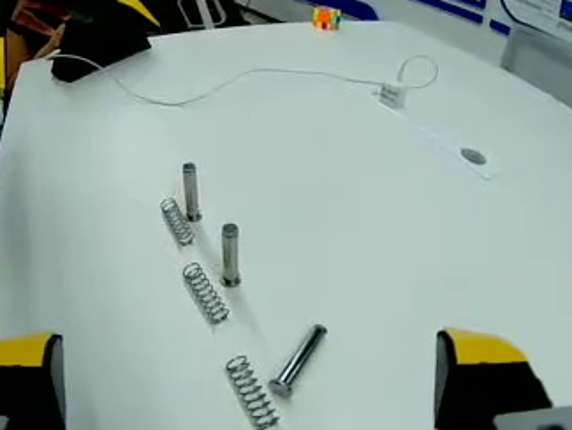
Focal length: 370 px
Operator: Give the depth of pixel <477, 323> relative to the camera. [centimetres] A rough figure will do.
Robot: Depth: 28 cm.
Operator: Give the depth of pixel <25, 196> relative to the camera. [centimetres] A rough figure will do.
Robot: Depth: 33 cm.
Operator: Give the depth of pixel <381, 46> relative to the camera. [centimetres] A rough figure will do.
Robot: Depth: 85 cm.
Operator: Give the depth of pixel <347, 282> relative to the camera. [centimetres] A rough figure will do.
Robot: Depth: 30 cm.
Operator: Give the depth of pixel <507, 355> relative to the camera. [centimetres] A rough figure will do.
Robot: Depth: 9 cm.
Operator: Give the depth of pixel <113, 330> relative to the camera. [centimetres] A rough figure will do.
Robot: Depth: 24 cm.
